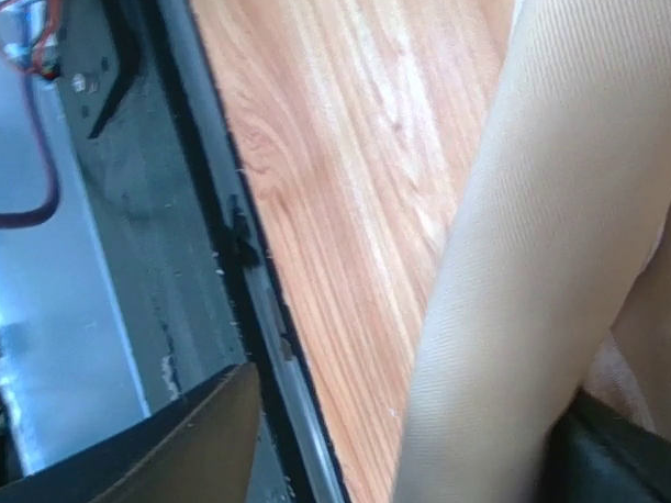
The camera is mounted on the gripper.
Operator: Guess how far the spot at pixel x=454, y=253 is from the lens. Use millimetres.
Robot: about 138 millimetres
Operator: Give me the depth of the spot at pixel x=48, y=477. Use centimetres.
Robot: about 9.2 centimetres
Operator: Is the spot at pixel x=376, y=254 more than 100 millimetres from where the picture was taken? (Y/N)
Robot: Y
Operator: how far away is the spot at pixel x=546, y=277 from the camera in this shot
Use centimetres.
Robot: about 12.8 centimetres
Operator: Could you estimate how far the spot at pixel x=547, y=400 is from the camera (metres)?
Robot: about 0.128 metres
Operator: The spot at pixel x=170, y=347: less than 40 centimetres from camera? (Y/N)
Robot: Y
